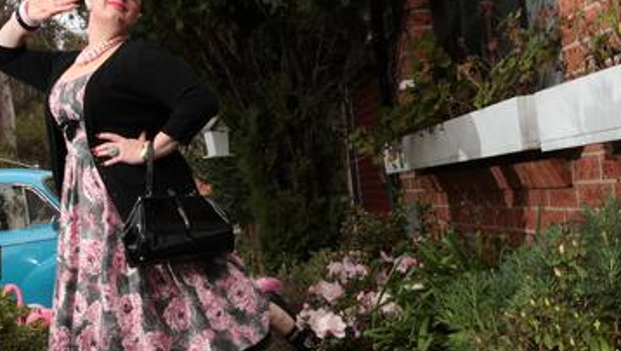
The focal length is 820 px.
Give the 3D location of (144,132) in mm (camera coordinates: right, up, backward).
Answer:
(-631, 161, -3208)

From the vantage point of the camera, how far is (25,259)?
27.5 feet

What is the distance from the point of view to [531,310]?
6.91 feet

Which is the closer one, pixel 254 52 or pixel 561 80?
pixel 561 80

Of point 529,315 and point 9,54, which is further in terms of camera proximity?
point 9,54

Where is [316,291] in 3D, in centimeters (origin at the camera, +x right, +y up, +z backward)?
(3, -52, -367)

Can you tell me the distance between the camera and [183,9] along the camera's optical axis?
4.94m

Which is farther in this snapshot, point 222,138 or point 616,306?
point 222,138

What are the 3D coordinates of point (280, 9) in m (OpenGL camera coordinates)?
(-0.18, 1.00, -5.07)

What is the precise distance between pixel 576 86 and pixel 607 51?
17cm

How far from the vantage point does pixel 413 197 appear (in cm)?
541

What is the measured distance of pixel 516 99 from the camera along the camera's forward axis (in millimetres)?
3427

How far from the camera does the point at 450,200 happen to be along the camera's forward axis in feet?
16.1

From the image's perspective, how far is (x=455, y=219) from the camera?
4880 mm

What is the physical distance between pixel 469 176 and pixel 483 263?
1.30 metres

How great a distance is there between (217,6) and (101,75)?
1913 millimetres

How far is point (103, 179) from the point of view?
10.3 feet

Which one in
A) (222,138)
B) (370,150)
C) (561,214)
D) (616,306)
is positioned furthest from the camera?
(222,138)

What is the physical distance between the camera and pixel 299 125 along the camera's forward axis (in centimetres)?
551

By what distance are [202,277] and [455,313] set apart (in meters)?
1.05

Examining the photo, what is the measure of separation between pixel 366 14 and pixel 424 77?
1.15 metres

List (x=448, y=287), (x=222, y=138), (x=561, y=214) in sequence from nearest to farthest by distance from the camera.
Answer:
(x=448, y=287) → (x=561, y=214) → (x=222, y=138)

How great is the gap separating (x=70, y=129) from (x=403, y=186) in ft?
9.27
